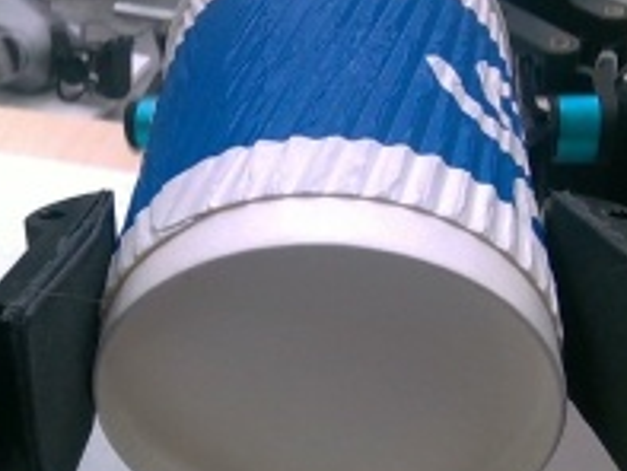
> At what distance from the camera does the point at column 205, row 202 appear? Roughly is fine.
0.08 meters from the camera.
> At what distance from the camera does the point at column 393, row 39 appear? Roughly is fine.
0.10 meters from the camera.
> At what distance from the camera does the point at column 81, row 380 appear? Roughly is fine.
0.08 meters from the camera.
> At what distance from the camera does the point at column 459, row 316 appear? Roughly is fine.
0.08 meters from the camera.
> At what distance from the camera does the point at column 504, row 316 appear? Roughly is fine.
0.08 meters from the camera.
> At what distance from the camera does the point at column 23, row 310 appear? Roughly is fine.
0.07 meters from the camera.
